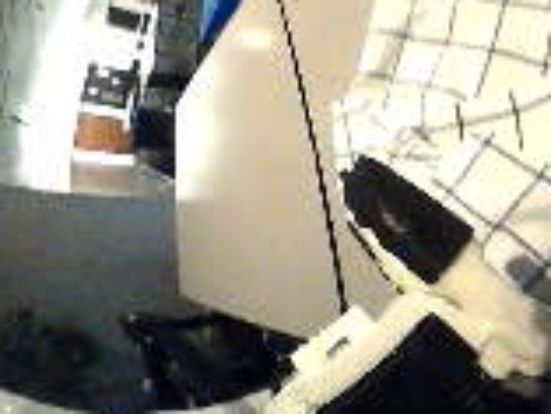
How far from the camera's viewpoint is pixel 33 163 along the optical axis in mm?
3954

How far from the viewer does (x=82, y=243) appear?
1.74m

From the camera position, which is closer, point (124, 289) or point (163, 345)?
point (163, 345)

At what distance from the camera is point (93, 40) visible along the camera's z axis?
4.07 metres

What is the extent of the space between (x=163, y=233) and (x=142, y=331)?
1188mm

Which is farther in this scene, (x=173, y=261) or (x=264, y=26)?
(x=173, y=261)

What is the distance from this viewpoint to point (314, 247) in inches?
16.56

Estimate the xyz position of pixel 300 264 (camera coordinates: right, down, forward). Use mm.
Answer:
(40, 96, 450)

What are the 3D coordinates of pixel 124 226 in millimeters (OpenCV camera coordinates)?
(-1136, 205, 1909)

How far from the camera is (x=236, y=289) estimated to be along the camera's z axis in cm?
64.8

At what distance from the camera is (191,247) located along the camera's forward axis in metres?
0.94

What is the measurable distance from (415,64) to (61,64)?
6265mm

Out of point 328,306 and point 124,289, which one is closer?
point 328,306

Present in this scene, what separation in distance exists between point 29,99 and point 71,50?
135.6 centimetres

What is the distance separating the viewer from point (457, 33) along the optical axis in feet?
0.68

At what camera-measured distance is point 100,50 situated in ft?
13.84

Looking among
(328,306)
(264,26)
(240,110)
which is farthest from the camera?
(240,110)

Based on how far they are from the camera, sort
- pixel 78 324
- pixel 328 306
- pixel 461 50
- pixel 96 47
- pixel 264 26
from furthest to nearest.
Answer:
pixel 96 47 → pixel 78 324 → pixel 264 26 → pixel 328 306 → pixel 461 50

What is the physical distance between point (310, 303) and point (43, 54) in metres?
6.22

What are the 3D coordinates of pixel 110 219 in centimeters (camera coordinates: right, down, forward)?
(-122.6, 15.9, 184.5)

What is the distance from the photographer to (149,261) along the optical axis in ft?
6.67

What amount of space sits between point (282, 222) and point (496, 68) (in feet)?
1.29

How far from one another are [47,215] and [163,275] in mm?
993
